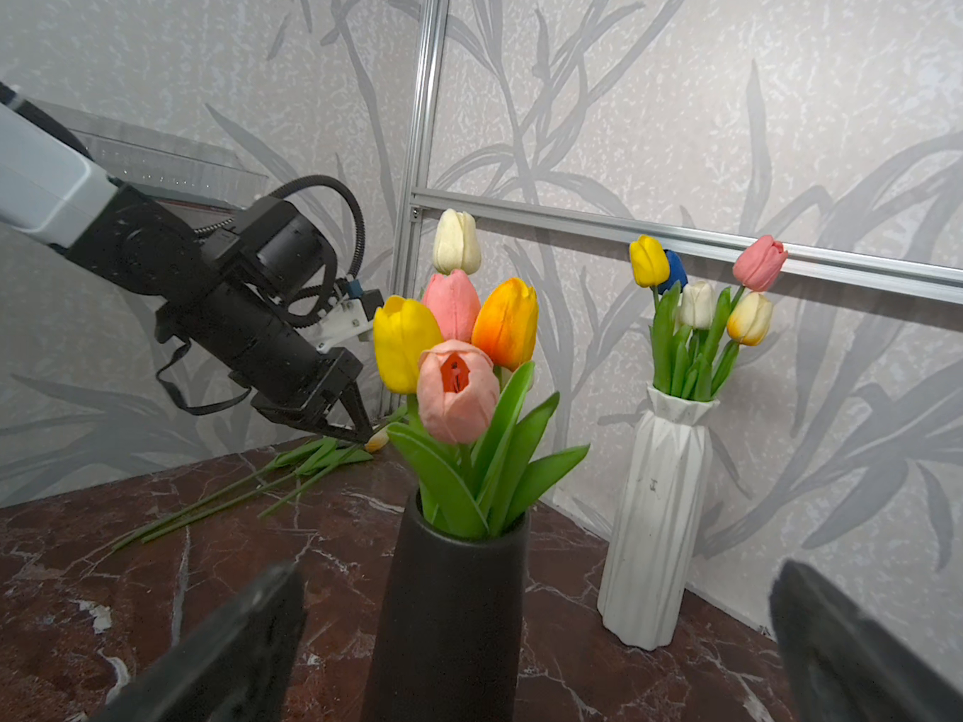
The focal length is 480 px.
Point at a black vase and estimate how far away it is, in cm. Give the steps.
Pixel: (448, 633)
Edges: (381, 611), (520, 636)
Span in pixels = sqrt((520 - 381)^2 + (636 - 611)^2) = 141 px
Physical span: about 7.8 cm
Distance = focal length * physical span / span in pixels = 480 * 7.8 / 141 = 26.6 cm
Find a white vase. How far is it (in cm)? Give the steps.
Pixel: (651, 545)
Edges: (628, 644), (684, 399)
Span in pixels = sqrt((684 - 628)^2 + (644 - 399)^2) = 251 px
Physical span: about 24.0 cm
Distance = focal length * physical span / span in pixels = 480 * 24.0 / 251 = 45.9 cm
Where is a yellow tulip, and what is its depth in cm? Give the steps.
Pixel: (406, 330)
Edges: (381, 378), (421, 303)
Span in pixels = sqrt((421 - 381)^2 + (378 - 303)^2) = 85 px
Physical span: about 3.8 cm
Distance = focal length * physical span / span in pixels = 480 * 3.8 / 85 = 21.5 cm
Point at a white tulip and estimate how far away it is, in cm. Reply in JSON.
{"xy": [458, 244], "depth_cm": 30.1}
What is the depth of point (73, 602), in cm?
41.7
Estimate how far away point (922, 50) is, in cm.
47.1
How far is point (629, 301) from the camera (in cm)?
67.0
